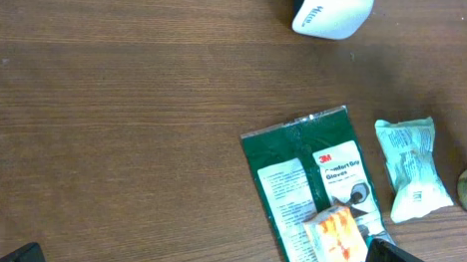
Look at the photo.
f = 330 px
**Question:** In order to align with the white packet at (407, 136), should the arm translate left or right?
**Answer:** I'd say right.

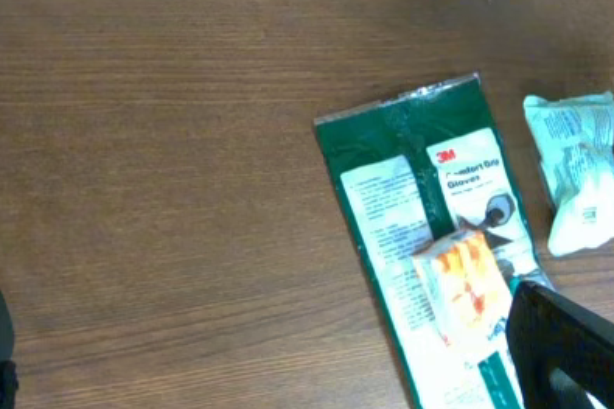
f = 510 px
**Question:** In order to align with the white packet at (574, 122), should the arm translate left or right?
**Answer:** I'd say right.

